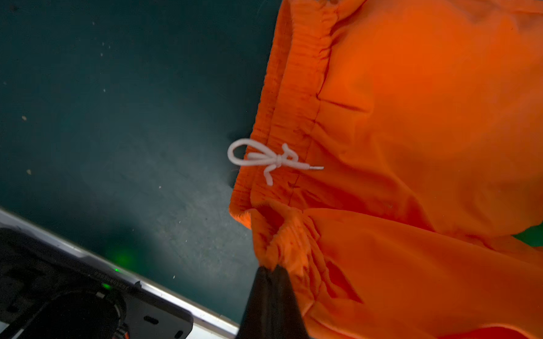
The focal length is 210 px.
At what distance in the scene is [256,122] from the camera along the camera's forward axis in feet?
0.66

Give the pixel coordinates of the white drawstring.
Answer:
[267,160]

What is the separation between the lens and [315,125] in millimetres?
206

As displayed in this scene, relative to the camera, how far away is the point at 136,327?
213 mm

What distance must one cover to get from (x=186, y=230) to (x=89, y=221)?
0.08 meters

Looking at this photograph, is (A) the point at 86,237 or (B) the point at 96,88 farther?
(A) the point at 86,237

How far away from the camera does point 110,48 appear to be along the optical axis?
0.17 m

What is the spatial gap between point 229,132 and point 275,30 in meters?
0.10

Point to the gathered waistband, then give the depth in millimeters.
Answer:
(296, 81), 195 millimeters

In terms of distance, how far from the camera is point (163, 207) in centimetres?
20.4

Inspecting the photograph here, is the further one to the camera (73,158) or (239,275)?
(239,275)

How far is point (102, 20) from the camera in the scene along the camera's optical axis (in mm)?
161

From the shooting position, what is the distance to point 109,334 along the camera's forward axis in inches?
7.61

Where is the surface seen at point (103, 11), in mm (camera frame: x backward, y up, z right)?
(-160, 117, -132)

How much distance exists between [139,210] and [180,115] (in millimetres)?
95

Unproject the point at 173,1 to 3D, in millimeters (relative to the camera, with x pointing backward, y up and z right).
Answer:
(-168, 131, -81)

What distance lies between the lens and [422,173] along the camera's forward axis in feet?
0.79

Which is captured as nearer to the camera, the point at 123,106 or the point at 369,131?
the point at 123,106

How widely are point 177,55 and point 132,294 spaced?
8.72 inches
